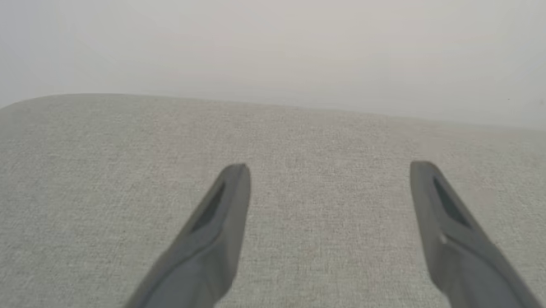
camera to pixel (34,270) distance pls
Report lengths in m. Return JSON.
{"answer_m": 0.253}
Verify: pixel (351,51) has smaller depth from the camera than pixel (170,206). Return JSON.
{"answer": false}
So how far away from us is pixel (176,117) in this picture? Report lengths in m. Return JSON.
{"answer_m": 0.380}
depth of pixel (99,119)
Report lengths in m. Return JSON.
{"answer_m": 0.383}
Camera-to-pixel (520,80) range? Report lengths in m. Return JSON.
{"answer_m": 0.581}
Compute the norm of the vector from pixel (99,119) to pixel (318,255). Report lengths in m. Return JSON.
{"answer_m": 0.244}
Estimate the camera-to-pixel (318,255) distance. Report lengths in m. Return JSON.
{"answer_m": 0.248}
